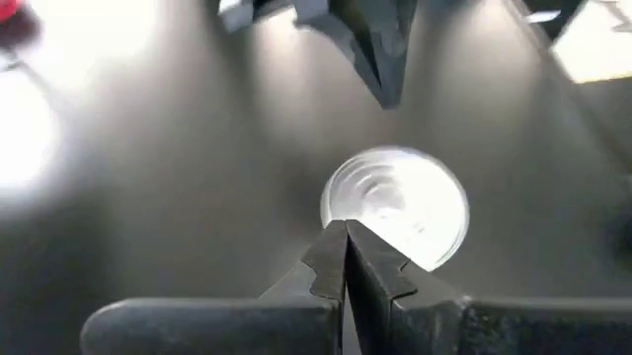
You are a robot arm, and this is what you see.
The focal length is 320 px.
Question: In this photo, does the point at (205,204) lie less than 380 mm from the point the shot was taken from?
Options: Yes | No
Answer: Yes

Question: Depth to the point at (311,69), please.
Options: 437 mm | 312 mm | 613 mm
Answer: 312 mm

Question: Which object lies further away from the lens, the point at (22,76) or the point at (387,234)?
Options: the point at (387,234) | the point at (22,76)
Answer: the point at (22,76)

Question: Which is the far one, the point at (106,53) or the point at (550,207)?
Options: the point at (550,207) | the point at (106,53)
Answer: the point at (106,53)

